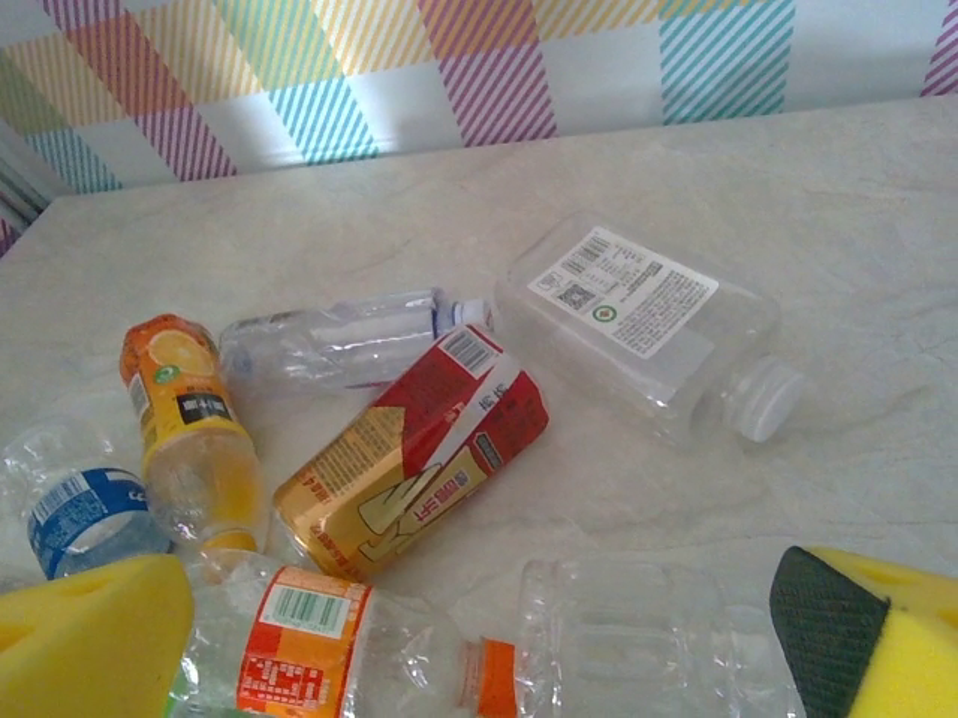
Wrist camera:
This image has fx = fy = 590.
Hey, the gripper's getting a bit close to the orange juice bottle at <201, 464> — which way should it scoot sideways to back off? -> right
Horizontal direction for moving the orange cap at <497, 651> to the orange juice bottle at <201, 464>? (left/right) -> left
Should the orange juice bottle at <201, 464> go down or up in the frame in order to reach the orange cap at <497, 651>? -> down
